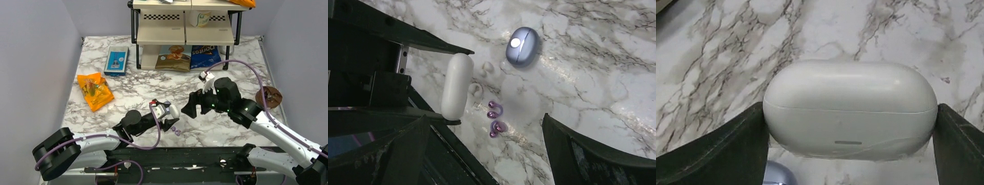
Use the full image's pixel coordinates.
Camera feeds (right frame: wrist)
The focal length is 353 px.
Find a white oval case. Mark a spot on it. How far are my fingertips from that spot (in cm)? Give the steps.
Where the fingertips would meet: pixel (852, 113), depth ≈ 14.9 cm
White oval case: pixel (849, 110), depth ≈ 12.6 cm
Ahead = object depth - fingertip depth = 12.6 - 14.9 = -2.3 cm
Right of the fingertips ≈ 0.0 cm
Down from the fingertips ≈ -0.4 cm
Straight-line distance = √(ahead² + right² + down²) = √((-2.3)² + 0.0² + (-0.4)²) = 2.3 cm
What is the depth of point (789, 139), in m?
0.130
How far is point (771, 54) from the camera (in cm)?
35.7
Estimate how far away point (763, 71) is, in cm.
34.5
